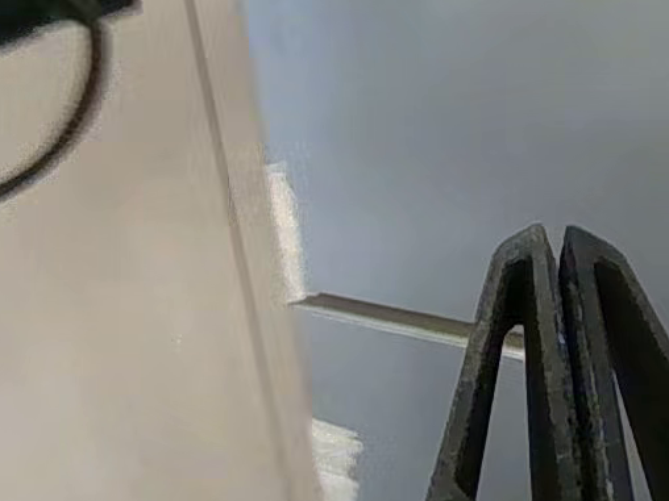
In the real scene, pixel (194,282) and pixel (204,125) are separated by 152 mm, point to point.
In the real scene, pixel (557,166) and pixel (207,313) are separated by 397 mm, point to point.
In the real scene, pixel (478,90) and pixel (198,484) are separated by 606 mm, point to point.
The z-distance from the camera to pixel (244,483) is 864 mm.
